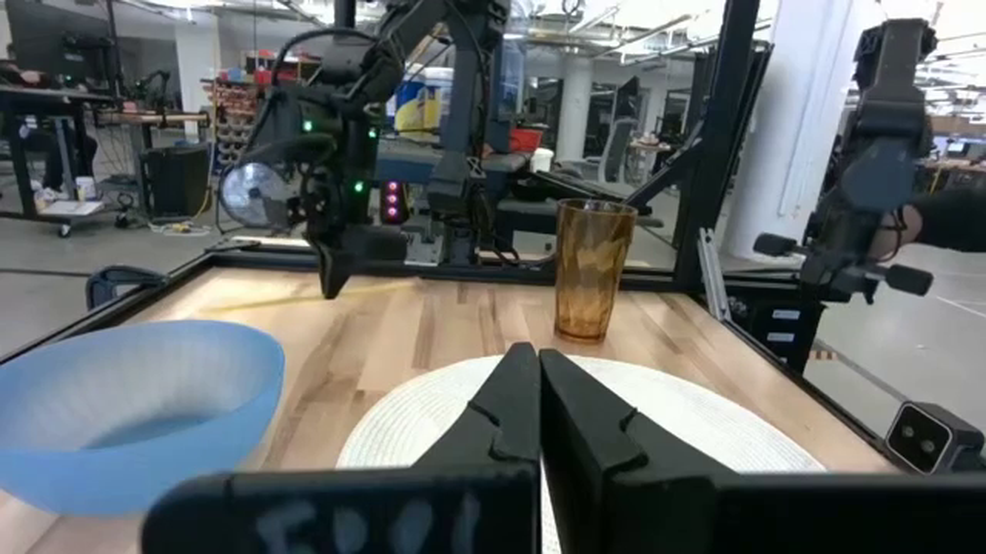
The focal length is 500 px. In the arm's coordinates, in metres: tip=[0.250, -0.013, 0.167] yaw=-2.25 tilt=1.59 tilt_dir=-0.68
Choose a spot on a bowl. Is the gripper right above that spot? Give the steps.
Bowl: at (139, 402)
Spot straight below the gripper: below the image
Error right in the image ≈ -0.234 m
Error up in the image ≈ 0.181 m
Image right, in the arm's axes = (cos(yaw), sin(yaw)) = (cos(-2.25), sin(-2.25)) = (-0.628, -0.778)
Image up, in the arm's axes = (-sin(yaw), cos(yaw)) = (0.778, -0.628)
Move = error right * image right + error up * image up = -0.234 * (-0.628, -0.778) + 0.181 * (0.778, -0.628) = (0.288, 0.068) m
New position = tip + move = (0.250, -0.013) + (0.288, 0.068) = (0.538, 0.055) m
Distance to move = sqrt(0.288^2 + 0.068^2) = 0.296 m
Lined up (within 0.02 m)? 0.296 >= 0.02, so no
